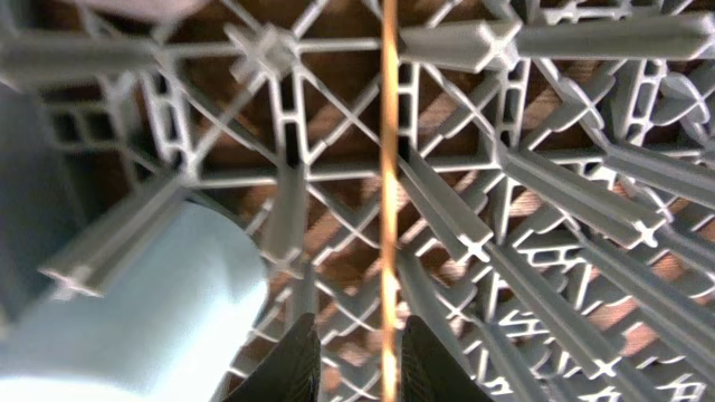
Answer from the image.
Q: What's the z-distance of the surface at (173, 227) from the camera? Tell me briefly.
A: Relative to the camera, the surface at (173, 227) sits at a depth of 14 cm.
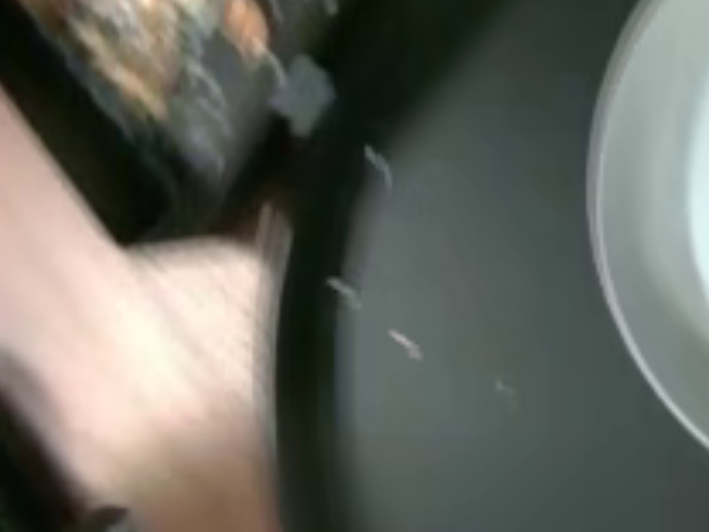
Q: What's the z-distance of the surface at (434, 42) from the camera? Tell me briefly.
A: Relative to the camera, the surface at (434, 42) sits at a depth of 39 cm.
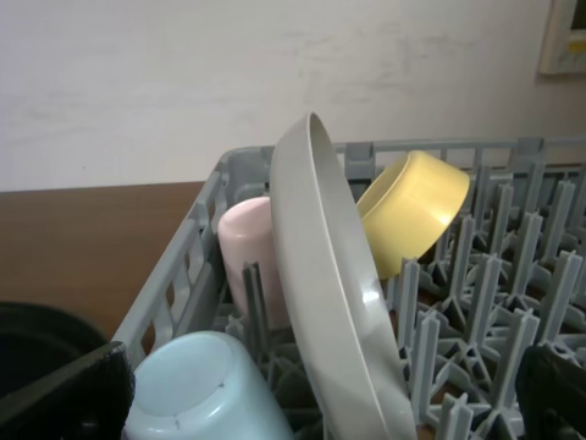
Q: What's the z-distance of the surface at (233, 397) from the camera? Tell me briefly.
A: Relative to the camera, the surface at (233, 397) sits at a depth of 16 cm.
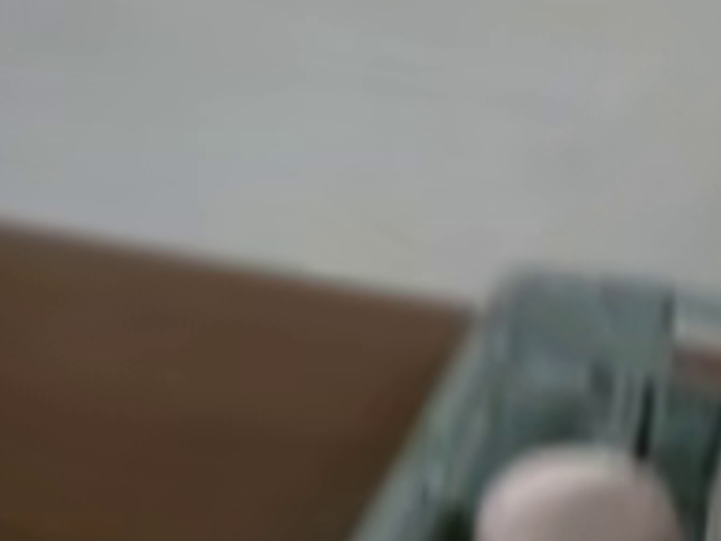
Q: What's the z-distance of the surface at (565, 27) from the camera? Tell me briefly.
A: Relative to the camera, the surface at (565, 27) sits at a depth of 60 cm.
